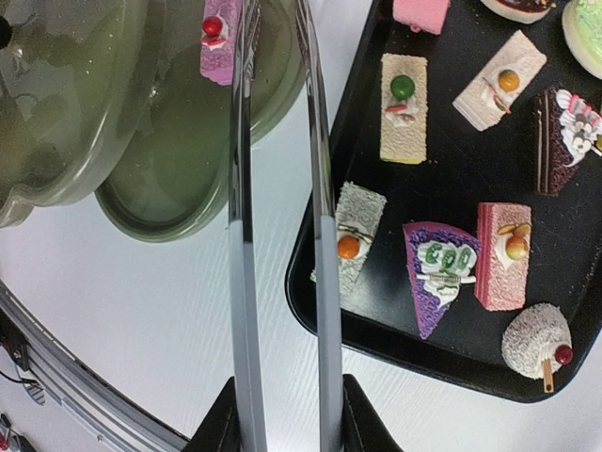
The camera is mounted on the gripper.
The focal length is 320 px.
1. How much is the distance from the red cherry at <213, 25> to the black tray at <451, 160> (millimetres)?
Roughly 184 mm
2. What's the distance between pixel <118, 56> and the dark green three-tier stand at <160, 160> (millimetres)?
Roughly 168 mm
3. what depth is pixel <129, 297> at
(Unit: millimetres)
Roughly 289 mm
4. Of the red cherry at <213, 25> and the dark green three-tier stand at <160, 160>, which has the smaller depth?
The red cherry
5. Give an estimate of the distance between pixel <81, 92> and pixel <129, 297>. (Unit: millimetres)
Roughly 225 mm
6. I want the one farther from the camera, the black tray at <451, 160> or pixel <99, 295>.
Pixel <99, 295>
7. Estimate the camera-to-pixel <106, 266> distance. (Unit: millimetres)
Roughly 293 mm
